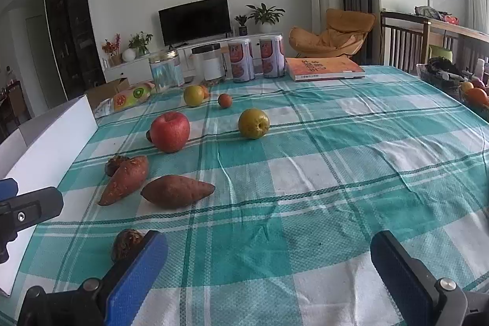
Q: Would the sweet potato seen at (171, 191) go between two walls 7 centimeters apart? Reply YES or NO.
A: YES.
Q: Straight-line distance, the sweet potato seen at (171, 191) to the red apple seen at (169, 129) (cm)?
A: 13.1 centimeters.
Q: Determine whether the red apple seen at (169, 129) or the sweet potato seen at (171, 191) is closer to the camera.
A: The sweet potato.
